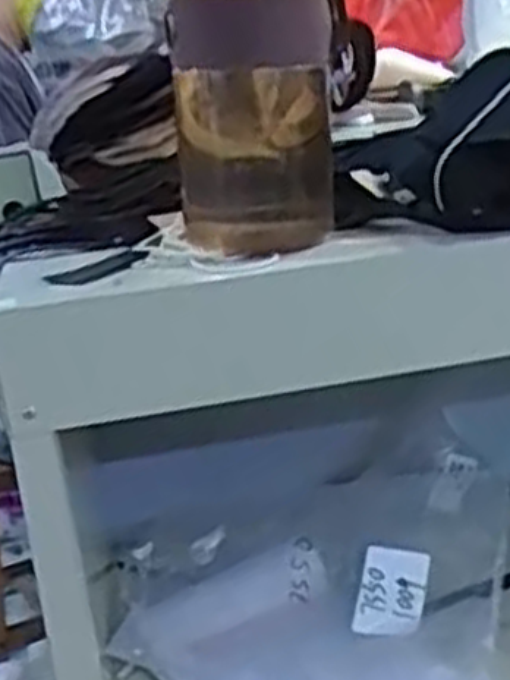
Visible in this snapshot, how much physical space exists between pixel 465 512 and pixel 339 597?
0.343ft

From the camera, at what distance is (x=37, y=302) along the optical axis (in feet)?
1.78

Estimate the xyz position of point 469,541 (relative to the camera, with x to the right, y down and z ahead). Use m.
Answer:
(0.140, 0.132, 0.720)

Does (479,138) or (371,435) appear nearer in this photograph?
(479,138)

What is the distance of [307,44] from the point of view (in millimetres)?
567

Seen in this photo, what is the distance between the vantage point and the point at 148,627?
68.3 centimetres

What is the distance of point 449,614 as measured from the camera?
0.67 meters

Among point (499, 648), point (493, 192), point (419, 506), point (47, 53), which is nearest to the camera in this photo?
point (493, 192)

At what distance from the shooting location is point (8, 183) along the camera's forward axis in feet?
4.08

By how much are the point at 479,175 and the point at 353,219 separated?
88 millimetres

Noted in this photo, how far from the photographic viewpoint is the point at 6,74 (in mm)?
1772

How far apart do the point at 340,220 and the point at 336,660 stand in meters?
0.26

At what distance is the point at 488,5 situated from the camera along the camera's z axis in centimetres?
127.5

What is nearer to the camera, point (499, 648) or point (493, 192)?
point (493, 192)

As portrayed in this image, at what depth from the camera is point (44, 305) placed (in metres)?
0.54

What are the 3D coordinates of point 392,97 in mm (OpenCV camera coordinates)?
(145, -256, 1191)

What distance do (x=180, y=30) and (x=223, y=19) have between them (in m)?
0.02

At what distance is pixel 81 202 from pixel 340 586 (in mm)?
293

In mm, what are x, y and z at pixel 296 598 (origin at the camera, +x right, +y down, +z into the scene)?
(26, 164, 704)

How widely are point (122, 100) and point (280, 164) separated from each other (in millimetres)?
128

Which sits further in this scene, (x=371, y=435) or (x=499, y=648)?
(x=371, y=435)

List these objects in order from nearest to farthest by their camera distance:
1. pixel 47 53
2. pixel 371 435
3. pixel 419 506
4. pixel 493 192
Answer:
pixel 493 192 < pixel 419 506 < pixel 371 435 < pixel 47 53

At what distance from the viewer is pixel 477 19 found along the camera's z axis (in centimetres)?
125.3
